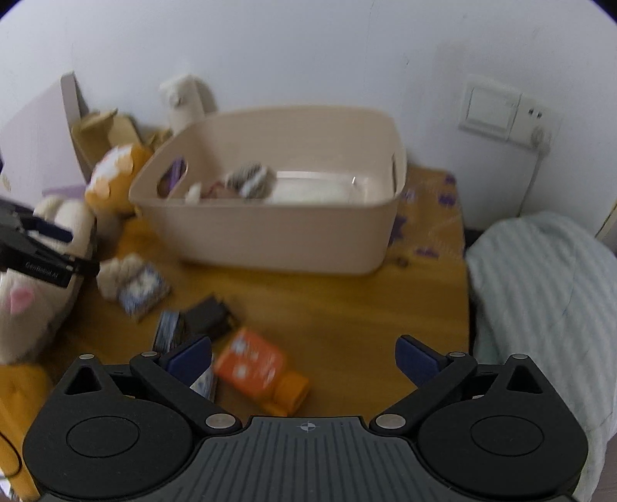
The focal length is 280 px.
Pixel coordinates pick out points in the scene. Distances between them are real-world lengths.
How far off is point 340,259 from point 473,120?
0.298m

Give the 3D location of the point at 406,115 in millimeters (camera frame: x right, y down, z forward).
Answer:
(150, -222, 365)

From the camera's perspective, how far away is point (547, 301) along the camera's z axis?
0.238 meters

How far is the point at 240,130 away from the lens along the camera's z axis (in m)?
0.385

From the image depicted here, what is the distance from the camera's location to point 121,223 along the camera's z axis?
422mm

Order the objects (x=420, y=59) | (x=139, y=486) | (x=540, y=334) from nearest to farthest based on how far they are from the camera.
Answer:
1. (x=139, y=486)
2. (x=540, y=334)
3. (x=420, y=59)

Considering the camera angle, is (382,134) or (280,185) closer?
(382,134)

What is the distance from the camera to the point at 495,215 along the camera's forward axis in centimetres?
43.5

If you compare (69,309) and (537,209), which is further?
(537,209)

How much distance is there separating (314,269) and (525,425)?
264mm

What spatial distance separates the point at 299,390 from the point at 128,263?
263 mm

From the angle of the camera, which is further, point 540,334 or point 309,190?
point 309,190

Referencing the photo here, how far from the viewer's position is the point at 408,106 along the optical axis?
1.158ft

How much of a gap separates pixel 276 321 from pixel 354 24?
0.385 metres

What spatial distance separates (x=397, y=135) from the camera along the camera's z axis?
290 millimetres

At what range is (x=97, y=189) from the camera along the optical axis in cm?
36.3

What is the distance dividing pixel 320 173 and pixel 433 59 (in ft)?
0.788

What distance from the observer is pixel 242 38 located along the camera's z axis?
1.062ft

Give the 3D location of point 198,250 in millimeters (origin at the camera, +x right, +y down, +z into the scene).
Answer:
(-120, -18, 313)

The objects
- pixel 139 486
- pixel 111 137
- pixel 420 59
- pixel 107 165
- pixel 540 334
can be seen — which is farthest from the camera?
pixel 111 137

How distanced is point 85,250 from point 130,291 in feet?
0.395

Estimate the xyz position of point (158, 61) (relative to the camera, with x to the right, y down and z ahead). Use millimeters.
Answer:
(-263, -367, 371)

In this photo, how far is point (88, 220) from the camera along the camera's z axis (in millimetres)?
342
